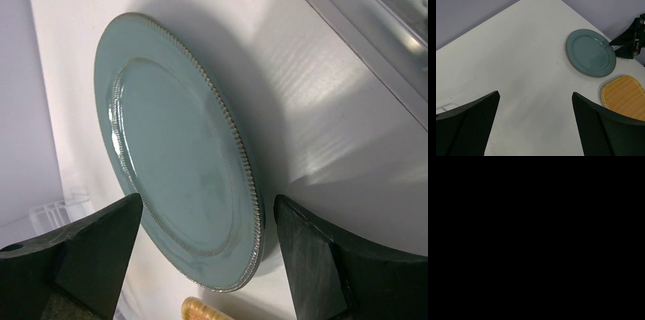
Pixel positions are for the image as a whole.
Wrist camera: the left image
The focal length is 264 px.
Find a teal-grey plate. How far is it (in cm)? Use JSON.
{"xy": [180, 166], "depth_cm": 20.4}
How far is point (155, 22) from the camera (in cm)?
13.7
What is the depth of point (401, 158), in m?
0.092
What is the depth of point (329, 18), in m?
0.093
